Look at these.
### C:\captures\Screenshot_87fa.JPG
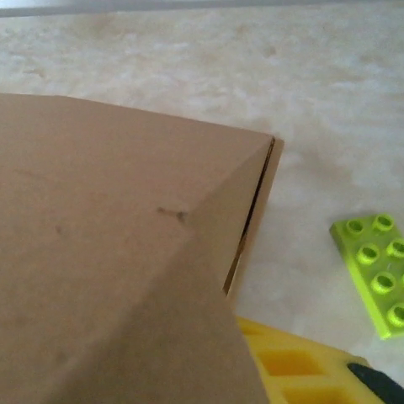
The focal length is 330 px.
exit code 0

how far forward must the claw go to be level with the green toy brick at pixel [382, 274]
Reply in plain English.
The fingertips would come level with the green toy brick at pixel [382, 274] after a forward move of 64 mm.
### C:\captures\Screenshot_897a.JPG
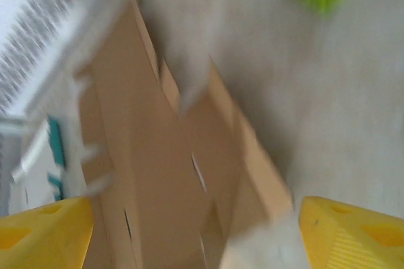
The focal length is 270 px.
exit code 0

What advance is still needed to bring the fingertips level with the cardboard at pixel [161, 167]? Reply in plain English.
For the fingertips to be even with the cardboard at pixel [161, 167], the arm must advance 198 mm.
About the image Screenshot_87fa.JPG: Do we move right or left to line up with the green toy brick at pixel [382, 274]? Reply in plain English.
Measured against the claw, the green toy brick at pixel [382, 274] lies right.
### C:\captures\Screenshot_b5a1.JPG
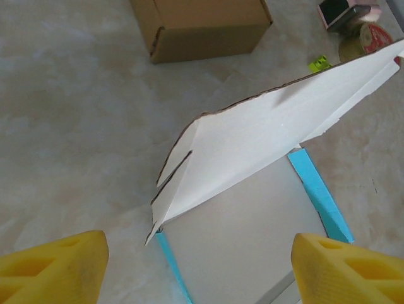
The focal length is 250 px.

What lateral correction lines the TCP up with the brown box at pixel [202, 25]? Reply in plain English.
The left/right gap between the gripper fingers and the brown box at pixel [202, 25] measures 2 mm right.
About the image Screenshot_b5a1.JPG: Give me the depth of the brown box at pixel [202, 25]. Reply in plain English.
Along the camera's viewing axis, the brown box at pixel [202, 25] is 263 mm out.
